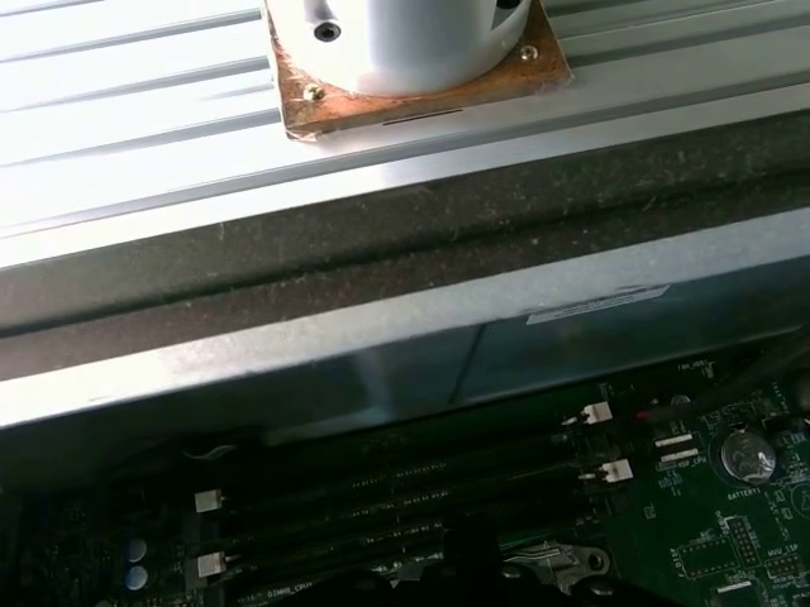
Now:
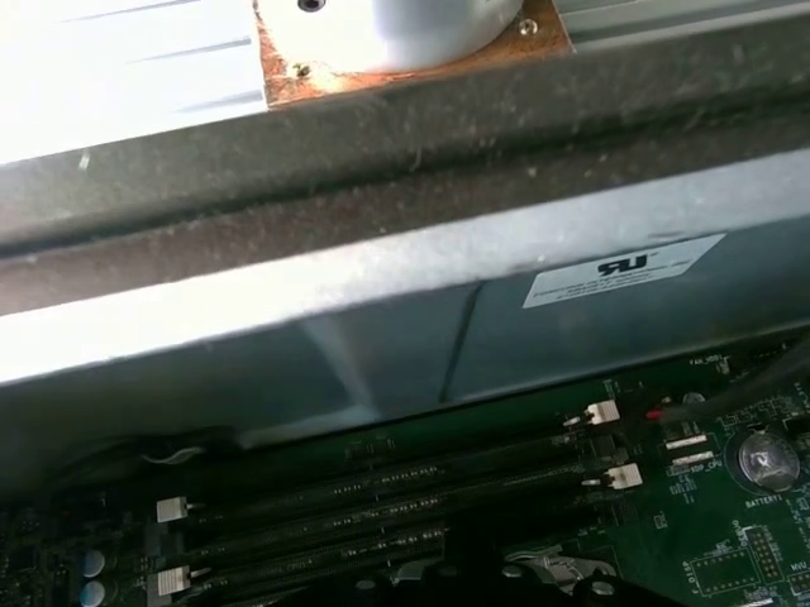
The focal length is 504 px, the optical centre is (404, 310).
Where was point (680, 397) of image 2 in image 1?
[668, 399]
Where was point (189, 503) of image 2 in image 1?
[222, 496]
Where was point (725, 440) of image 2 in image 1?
[710, 438]
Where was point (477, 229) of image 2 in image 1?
[497, 283]
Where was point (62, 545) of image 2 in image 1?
[108, 533]
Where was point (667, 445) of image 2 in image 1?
[656, 443]
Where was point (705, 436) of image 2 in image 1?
[691, 435]
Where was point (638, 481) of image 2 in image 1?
[629, 475]
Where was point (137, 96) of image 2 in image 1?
[162, 117]
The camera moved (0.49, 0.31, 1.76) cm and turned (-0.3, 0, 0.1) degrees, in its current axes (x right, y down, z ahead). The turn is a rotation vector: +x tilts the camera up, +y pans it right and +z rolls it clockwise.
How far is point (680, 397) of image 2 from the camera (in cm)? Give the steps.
In image 1: (668, 399)
Lens distortion: small
With the camera's turn undone = (668, 399) rotated by (0.3, 0, -0.1) degrees = (668, 396)
Disparity in x = 668 - 680 = -12 px
Pixels from centre = 668 - 404 = 264 px
Depth = (focal length × move right - pixels from centre × move ahead) / disparity = (504 × 0.49 - 264 × 1.76) / (-12) = (246.96 - 464.64) / (-12) = -217.68 / (-12) = 18.1 cm
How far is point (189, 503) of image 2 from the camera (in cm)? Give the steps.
In image 1: (222, 496)
Lens distortion: small
With the camera's turn undone = (222, 496) rotated by (0.3, 0, -0.1) degrees = (223, 493)
Disparity in x = 223 - 189 = 34 px
Pixels from centre = 223 - 404 = -181 px
Depth = (focal length × move right - pixels from centre × move ahead) / disparity = (504 × 0.49 - (-181) × 1.76) / 34 = (246.96 - (-318.56)) / 34 = 565.52 / 34 = 16.6 cm
